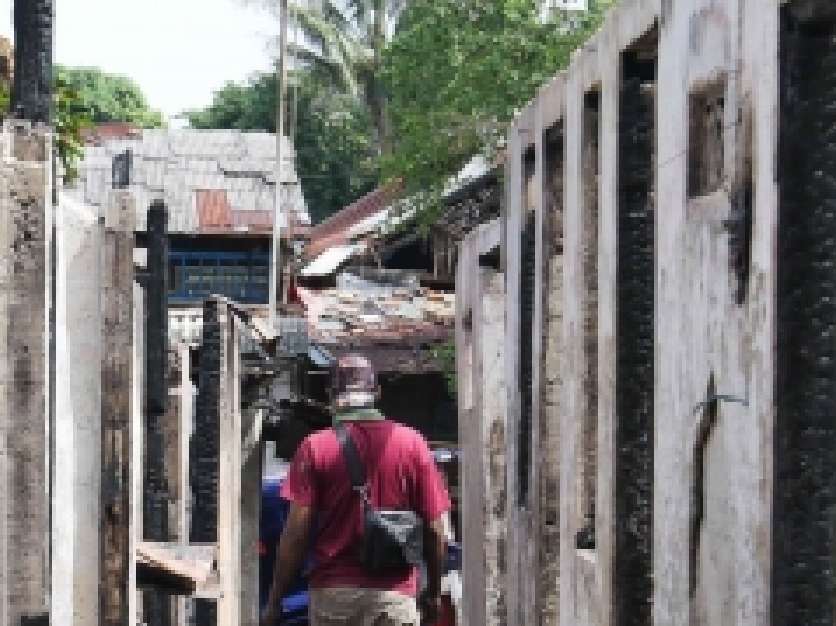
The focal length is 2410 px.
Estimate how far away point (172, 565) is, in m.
10.789
